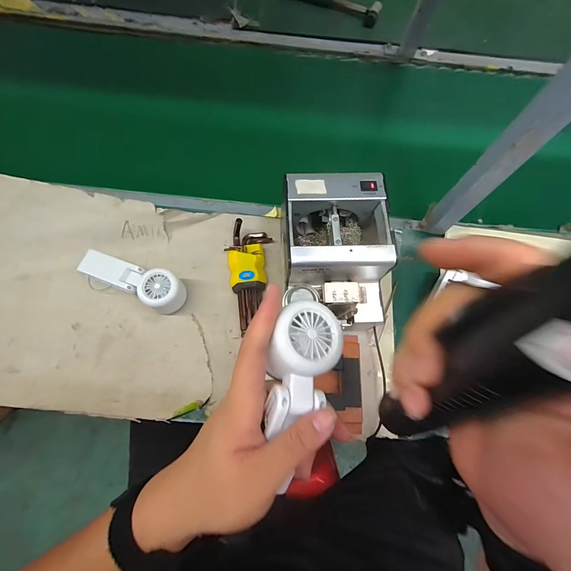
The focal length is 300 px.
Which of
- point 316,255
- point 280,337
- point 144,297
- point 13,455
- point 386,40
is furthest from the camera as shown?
point 13,455

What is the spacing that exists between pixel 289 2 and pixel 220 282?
2.285 feet

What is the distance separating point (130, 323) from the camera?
0.460 metres

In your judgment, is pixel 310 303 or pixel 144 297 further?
pixel 144 297

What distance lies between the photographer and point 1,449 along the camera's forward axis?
1142 millimetres

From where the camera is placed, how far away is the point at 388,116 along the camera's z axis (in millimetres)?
756

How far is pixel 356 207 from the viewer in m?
0.400

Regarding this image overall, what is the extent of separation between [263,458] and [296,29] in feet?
2.810

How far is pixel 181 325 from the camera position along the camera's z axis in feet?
1.492

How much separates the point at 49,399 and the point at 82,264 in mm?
193

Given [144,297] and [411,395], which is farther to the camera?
[144,297]

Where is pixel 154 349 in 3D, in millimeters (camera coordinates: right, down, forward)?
(-193, 94, 448)

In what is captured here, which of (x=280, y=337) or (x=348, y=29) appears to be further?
(x=348, y=29)

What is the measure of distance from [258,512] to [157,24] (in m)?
0.932

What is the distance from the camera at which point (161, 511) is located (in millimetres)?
204

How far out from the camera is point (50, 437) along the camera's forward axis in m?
1.163

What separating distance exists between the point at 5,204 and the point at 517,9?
1465mm

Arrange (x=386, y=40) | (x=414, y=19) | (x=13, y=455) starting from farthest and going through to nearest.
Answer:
(x=13, y=455)
(x=386, y=40)
(x=414, y=19)

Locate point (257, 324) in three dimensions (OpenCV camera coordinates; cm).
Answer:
(-1.9, 2.7, 21.1)

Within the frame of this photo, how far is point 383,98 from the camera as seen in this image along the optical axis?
0.736 m

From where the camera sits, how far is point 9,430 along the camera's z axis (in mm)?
1163

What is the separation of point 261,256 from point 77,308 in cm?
29.1

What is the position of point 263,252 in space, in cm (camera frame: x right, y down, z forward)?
(-3.6, -5.4, 49.7)
